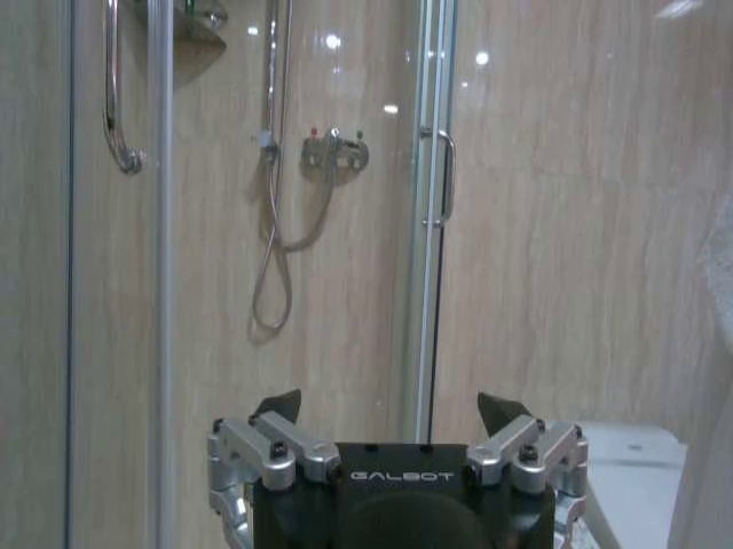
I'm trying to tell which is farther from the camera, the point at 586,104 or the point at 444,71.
The point at 586,104
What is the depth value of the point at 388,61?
1.23m
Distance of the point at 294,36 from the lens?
1.20m
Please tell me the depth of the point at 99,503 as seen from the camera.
1.01m
